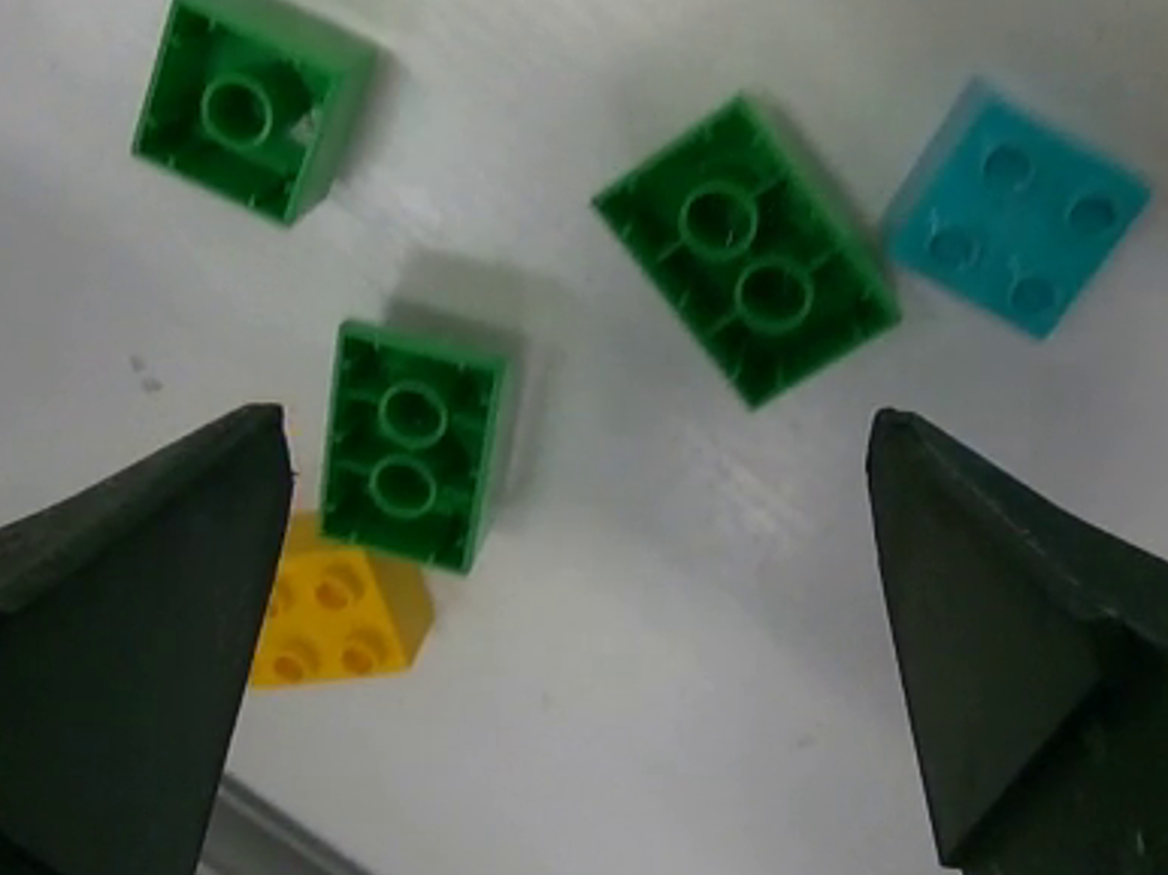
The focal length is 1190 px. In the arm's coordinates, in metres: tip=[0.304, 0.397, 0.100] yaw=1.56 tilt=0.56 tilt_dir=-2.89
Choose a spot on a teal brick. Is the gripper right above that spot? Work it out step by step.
Teal brick: at (1015, 210)
Going straight down, the gripper lands at: (643, 285)
Error right in the image ≈ 0.061 m
Error up in the image ≈ 0.015 m
Image right, in the arm's axes = (cos(yaw), sin(yaw)) = (cos(1.56), sin(1.56)) = (0.011, 1.000)
Image up, in the arm's axes = (-sin(yaw), cos(yaw)) = (-1.000, 0.011)
Move = error right · image right + error up · image up = 0.061 · (0.011, 1.000) + 0.015 · (-1.000, 0.011) = (-0.014, 0.061) m
Goal = tip + move = (0.304, 0.397) + (-0.014, 0.061) = (0.290, 0.458) m
Distance to move = √((-0.014)² + 0.061²) = 0.063 m
Lined up (within 0.02 m)? 0.063 ≥ 0.02, so no
